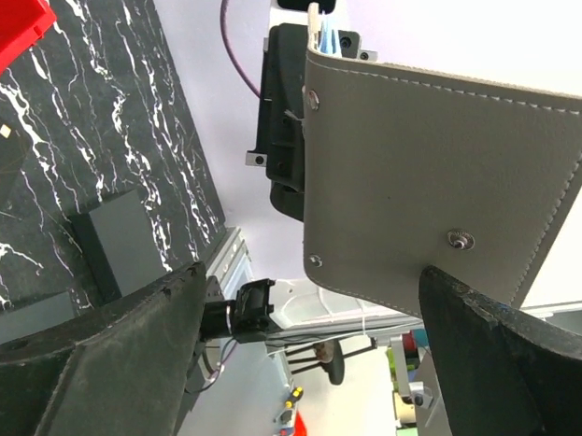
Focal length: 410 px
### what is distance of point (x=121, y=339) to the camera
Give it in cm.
8.7 cm.

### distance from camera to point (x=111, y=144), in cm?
54.9 cm.

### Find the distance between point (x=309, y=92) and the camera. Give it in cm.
13.0 cm.

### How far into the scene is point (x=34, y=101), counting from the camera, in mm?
435 mm.

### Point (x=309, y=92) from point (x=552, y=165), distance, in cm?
7.5 cm.

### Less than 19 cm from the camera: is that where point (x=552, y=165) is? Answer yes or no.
Yes.

